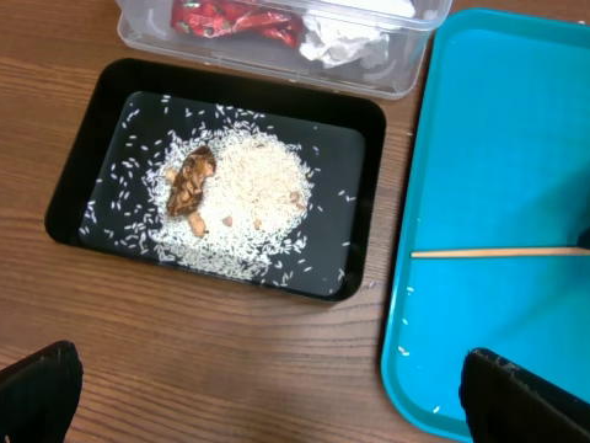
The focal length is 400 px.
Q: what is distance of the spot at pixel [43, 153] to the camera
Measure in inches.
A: 15.0 inches, roughly.
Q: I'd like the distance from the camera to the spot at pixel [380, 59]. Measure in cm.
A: Looks like 38.4 centimetres.
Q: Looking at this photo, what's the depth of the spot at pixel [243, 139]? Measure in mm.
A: Somewhere near 387 millimetres.
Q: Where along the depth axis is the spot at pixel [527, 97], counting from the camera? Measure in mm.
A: I'd say 410 millimetres.
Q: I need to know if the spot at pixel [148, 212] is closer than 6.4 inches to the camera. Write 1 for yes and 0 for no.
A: 0
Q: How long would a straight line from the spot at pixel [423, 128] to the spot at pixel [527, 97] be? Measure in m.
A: About 0.118 metres apart.
